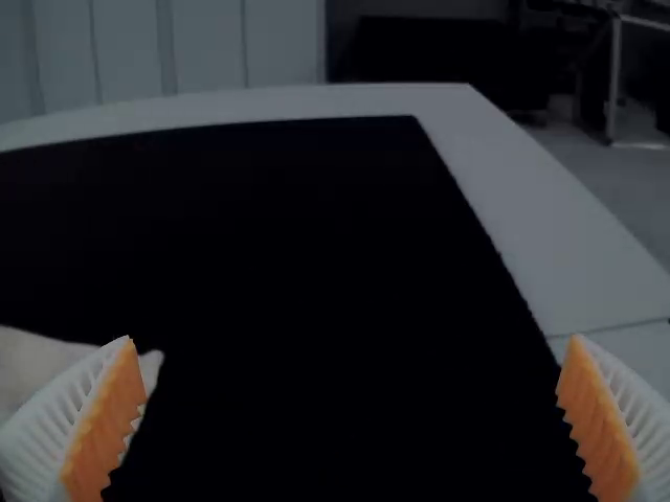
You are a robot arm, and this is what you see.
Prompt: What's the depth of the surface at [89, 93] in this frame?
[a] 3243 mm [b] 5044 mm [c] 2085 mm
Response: a

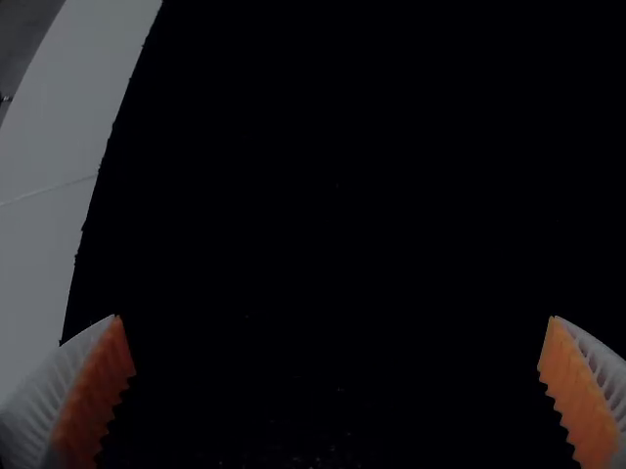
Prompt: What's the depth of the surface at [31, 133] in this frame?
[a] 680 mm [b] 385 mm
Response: b

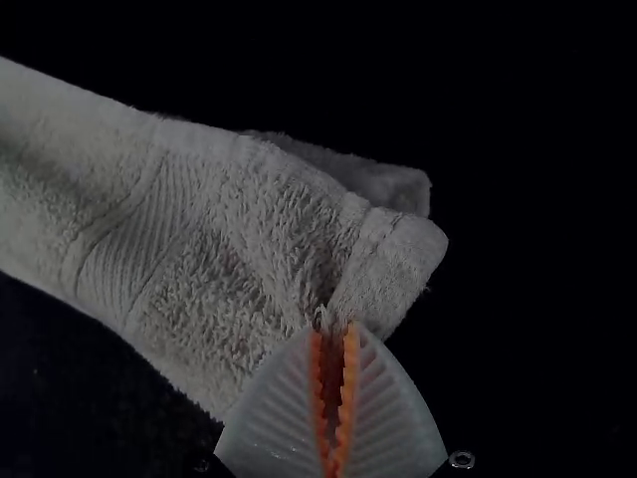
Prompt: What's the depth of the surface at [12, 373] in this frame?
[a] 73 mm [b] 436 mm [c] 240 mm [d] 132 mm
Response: c

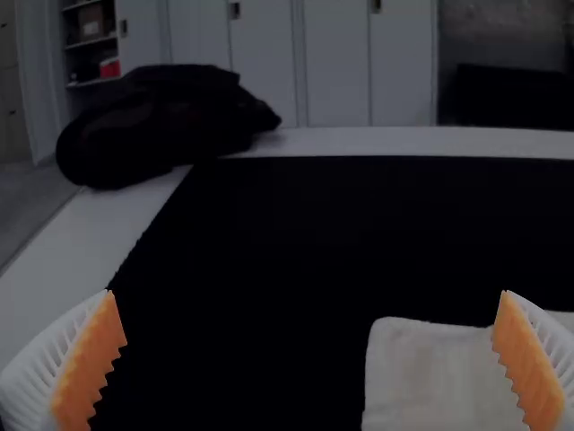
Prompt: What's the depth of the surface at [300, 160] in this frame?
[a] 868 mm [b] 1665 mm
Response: a

